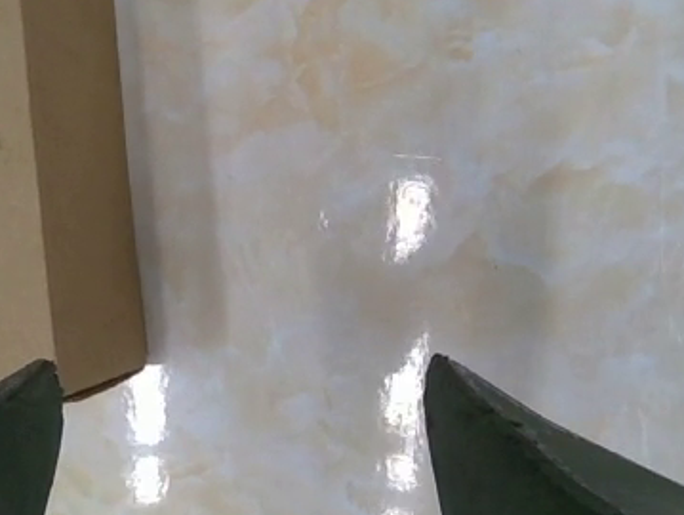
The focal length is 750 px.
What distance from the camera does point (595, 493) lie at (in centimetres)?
8.6

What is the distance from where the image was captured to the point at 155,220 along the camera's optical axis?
0.257 metres

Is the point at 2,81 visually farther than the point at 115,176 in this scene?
No

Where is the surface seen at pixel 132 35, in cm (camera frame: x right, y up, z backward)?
(-7.3, 7.7, -25.5)

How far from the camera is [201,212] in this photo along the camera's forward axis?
9.92 inches

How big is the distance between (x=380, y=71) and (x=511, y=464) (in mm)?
156

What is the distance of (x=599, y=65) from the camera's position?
21.7 centimetres

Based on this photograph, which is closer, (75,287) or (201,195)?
(75,287)

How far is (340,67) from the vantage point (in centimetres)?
23.6

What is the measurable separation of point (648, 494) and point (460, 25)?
0.553 ft

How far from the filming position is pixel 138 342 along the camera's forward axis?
0.255 m

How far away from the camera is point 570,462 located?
0.096 m

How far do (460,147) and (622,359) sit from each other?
0.076m

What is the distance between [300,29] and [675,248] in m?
0.128

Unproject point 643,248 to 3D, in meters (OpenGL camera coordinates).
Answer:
(0.083, 0.002, -0.217)

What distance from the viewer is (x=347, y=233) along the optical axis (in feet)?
0.784

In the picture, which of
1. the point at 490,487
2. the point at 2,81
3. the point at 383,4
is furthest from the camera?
the point at 383,4

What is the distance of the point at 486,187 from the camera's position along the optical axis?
0.227 metres

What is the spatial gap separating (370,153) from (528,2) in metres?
0.062

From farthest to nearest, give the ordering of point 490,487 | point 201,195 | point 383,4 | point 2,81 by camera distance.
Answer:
point 201,195 > point 383,4 > point 2,81 > point 490,487

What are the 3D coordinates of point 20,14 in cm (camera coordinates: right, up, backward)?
(-9.2, 7.0, -20.6)

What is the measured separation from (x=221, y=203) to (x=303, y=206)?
0.029 m

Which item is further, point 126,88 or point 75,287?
point 126,88
